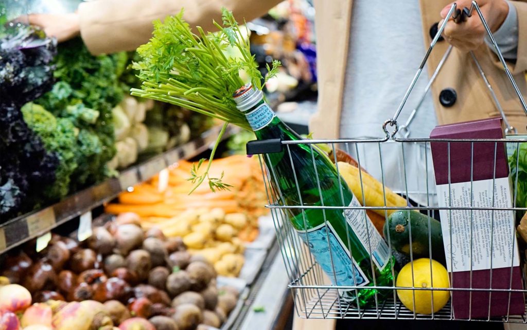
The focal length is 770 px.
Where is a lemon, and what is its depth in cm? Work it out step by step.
Position in the image: (423, 282)
Edge pixels: (420, 259), (426, 313)
Size in the image = √((426 − 420)² + (313 − 259)²) = 54 px
True size ≈ 6.2 cm
Distance = focal length × true size / size in the image = 770 × 6.2 / 54 = 88.4 cm
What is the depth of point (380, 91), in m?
1.27
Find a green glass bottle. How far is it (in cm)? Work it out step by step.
Position in the image: (321, 220)
Edge pixels: (242, 87), (383, 301)
Size in the image = √((383 − 242)² + (301 − 87)²) = 256 px
True size ≈ 29.6 cm
Distance = focal length × true size / size in the image = 770 × 29.6 / 256 = 89.0 cm
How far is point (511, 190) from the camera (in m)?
0.83
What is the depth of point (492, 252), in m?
0.84
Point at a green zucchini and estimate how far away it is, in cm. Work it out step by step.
Position in the image: (418, 234)
Edge pixels: (387, 220), (444, 250)
Size in the image = √((444 − 387)² + (250 − 220)²) = 64 px
True size ≈ 7.4 cm
Distance = focal length × true size / size in the image = 770 × 7.4 / 64 = 89.0 cm
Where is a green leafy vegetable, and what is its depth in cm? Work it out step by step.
Position in the image: (199, 71)
Edge pixels: (159, 21), (249, 130)
Size in the image = √((249 − 159)² + (130 − 21)²) = 141 px
True size ≈ 15.4 cm
Distance = focal length × true size / size in the image = 770 × 15.4 / 141 = 84.1 cm
